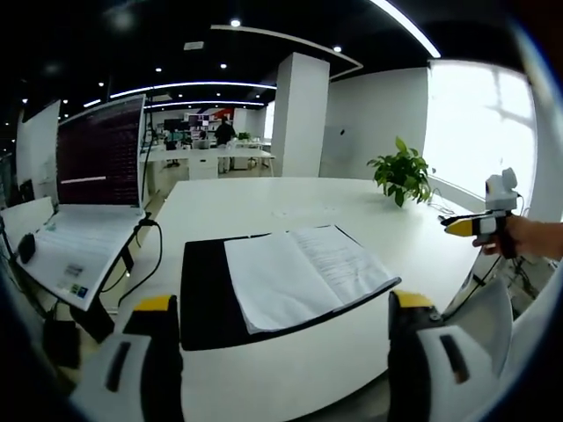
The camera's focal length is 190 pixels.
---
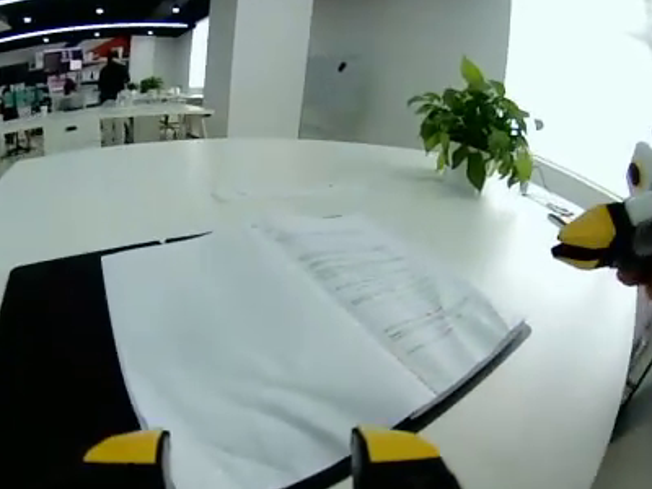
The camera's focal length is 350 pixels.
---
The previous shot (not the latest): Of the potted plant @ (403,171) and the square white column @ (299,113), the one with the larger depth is the square white column.
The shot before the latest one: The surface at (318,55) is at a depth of 2.4 m.
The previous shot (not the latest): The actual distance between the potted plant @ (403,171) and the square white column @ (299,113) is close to 2.4 m.
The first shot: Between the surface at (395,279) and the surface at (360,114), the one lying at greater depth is the surface at (360,114).
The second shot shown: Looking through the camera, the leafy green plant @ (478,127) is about 0.8 m away.
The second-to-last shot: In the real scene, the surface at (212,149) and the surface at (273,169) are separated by 1.2 m, point to point.
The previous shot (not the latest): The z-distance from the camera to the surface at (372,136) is 2.8 m.
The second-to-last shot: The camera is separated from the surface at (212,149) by 3.0 m.
